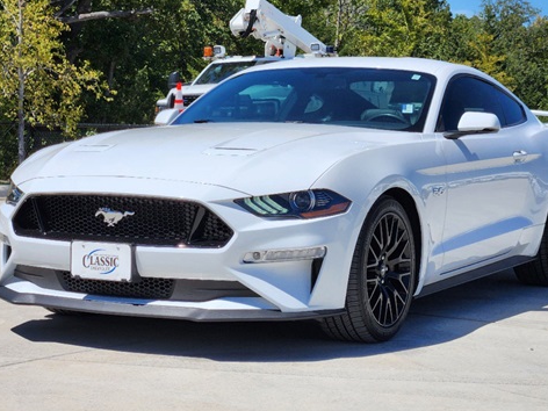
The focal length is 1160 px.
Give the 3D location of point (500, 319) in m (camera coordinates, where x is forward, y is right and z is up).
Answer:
(7.25, 1.42, -0.71)

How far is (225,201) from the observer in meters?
5.59

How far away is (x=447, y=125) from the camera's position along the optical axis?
286 inches

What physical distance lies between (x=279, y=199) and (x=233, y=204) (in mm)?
241

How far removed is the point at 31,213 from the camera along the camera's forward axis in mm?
6142

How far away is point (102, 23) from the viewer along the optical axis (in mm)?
36266

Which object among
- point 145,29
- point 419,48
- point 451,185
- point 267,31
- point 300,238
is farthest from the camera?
point 419,48

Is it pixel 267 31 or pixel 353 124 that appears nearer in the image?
pixel 353 124

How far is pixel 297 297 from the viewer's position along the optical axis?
5.73m

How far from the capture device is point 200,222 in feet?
18.5

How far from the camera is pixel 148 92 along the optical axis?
45240 millimetres

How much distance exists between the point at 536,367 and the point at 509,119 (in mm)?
2918

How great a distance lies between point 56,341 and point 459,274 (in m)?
2.55

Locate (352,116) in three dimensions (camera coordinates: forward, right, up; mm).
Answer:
(7090, 478, 542)

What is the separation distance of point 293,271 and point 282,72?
2.37 metres

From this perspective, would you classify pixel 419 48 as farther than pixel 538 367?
Yes

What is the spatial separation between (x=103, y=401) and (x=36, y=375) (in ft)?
1.96

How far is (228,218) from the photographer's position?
557 cm

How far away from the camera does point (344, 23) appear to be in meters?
73.6

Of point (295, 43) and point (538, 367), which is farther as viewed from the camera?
point (295, 43)

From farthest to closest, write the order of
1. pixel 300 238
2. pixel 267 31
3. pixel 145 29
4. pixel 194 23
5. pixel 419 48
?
pixel 419 48 > pixel 194 23 > pixel 145 29 > pixel 267 31 > pixel 300 238

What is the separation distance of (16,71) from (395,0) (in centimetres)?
5720

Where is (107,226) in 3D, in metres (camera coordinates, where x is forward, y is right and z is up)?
(5.85, -0.84, -0.11)
